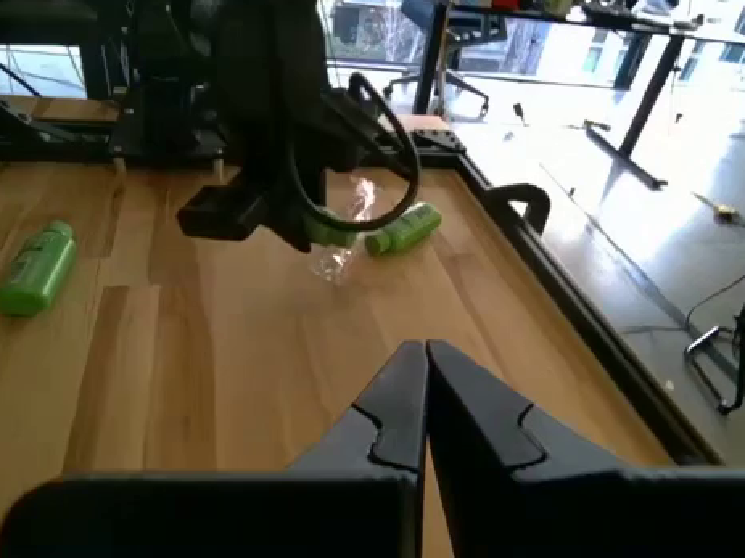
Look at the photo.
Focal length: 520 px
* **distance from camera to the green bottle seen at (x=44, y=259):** 41.3 cm
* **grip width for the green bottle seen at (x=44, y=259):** 4.1 cm
